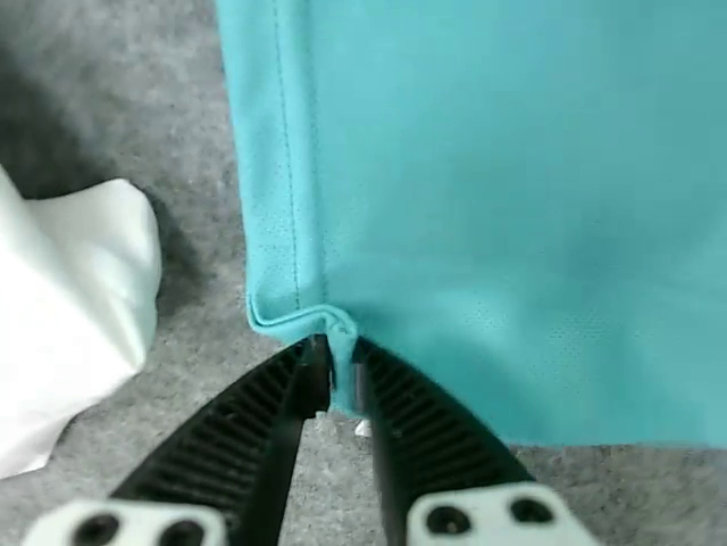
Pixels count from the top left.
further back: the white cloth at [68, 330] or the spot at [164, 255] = the spot at [164, 255]
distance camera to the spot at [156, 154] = 131 mm
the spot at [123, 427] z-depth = 163 mm
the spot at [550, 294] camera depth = 142 mm
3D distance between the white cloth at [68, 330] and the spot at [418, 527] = 80 mm
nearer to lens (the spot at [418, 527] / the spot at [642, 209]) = the spot at [418, 527]
